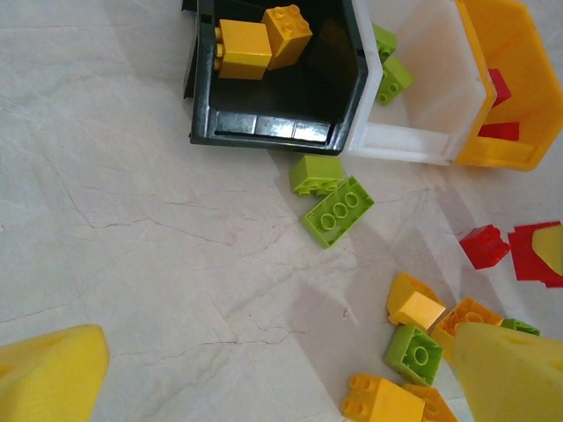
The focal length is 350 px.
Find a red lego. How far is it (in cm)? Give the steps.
Pixel: (484, 246)
Edge pixels: (469, 257), (500, 237)
Size in pixels = sqrt((500 - 469)**2 + (257 - 237)**2) = 37 px
True size ~ 3.5 cm
Distance from the camera = focal length * true size / size in pixels = 350 * 3.5 / 37 = 33.1 cm
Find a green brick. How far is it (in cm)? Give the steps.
Pixel: (340, 210)
Edge pixels: (326, 198), (351, 227)
Size in pixels = sqrt((351 - 326)**2 + (227 - 198)**2) = 38 px
True size ~ 3.2 cm
Distance from the camera = focal length * true size / size in pixels = 350 * 3.2 / 38 = 29.5 cm
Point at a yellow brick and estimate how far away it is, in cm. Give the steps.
Pixel: (290, 34)
Edge pixels: (269, 38), (311, 33)
Size in pixels = sqrt((311 - 269)**2 + (38 - 33)**2) = 42 px
True size ~ 3.6 cm
Distance from the camera = focal length * true size / size in pixels = 350 * 3.6 / 42 = 30.0 cm
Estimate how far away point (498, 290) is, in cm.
33.6
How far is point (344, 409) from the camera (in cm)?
24.1
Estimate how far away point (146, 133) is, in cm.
25.6
